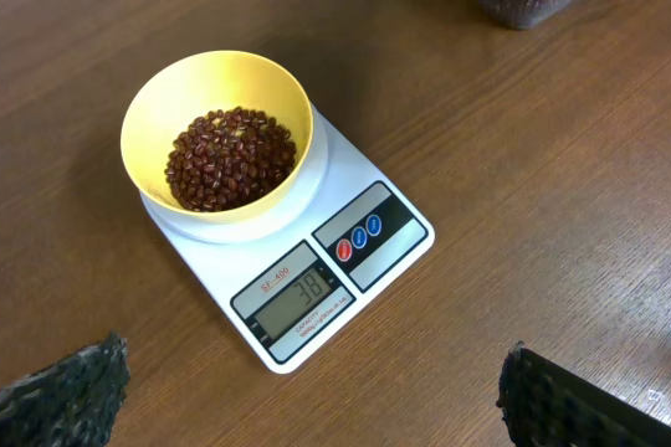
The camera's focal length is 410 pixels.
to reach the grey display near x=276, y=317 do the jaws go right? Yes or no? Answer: No
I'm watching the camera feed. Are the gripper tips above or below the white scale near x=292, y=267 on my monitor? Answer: Below
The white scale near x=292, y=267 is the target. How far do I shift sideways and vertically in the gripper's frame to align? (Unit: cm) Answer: left 1.9 and down 7.9
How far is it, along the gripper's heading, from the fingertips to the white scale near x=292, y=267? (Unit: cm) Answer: 16.9
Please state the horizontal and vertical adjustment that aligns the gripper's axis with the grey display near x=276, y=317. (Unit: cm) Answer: left 2.9 and down 10.4
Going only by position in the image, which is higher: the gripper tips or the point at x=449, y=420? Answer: The gripper tips
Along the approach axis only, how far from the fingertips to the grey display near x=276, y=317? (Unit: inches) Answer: 5.7
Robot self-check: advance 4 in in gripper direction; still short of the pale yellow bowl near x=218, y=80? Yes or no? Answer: Yes
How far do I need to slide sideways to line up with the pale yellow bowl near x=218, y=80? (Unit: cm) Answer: left 7.3
